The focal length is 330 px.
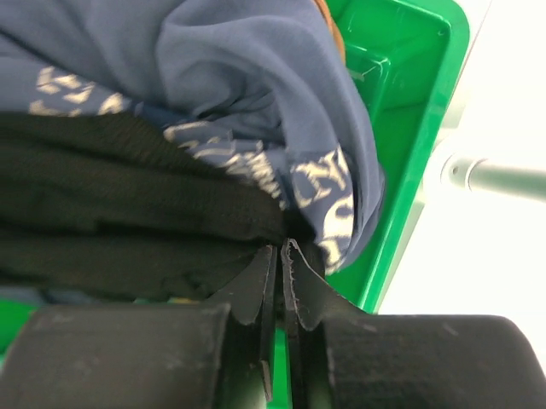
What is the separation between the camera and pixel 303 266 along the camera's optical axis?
0.354ft

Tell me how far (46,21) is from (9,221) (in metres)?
0.079

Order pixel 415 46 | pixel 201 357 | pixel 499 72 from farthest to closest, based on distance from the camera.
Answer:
pixel 499 72, pixel 415 46, pixel 201 357

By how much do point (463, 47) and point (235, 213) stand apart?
0.142 m

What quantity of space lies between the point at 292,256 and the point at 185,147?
59mm

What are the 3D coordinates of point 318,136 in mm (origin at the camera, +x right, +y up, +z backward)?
(16, 26, -126)

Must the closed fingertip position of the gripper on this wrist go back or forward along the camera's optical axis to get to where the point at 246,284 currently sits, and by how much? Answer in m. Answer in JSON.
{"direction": "back", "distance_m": 0.057}

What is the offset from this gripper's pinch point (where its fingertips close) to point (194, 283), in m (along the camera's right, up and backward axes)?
(-0.039, -0.017, -0.004)

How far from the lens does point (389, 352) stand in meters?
0.031

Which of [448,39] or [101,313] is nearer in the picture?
[101,313]

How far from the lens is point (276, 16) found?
118 millimetres

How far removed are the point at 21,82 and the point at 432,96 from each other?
18.1 cm

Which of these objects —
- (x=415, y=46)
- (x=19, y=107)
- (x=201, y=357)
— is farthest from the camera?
(x=415, y=46)

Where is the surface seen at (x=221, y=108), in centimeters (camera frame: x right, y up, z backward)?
(-2.3, 4.0, -13.8)

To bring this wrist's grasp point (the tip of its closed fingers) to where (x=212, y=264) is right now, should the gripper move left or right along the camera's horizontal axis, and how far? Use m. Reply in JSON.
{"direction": "left", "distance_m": 0.029}

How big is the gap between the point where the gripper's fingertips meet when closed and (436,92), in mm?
112

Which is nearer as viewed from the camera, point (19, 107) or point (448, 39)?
point (19, 107)

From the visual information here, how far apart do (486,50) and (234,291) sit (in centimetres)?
22.9

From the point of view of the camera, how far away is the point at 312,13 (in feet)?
0.412

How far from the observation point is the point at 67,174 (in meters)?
0.119

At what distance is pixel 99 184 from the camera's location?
12.0 cm

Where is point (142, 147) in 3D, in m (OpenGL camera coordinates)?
(-0.050, 0.021, -0.123)

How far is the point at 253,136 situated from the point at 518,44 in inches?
7.93

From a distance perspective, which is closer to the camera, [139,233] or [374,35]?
[139,233]

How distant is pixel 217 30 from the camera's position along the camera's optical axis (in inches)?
4.51

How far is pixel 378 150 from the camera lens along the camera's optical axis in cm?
20.6

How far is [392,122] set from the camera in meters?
0.200
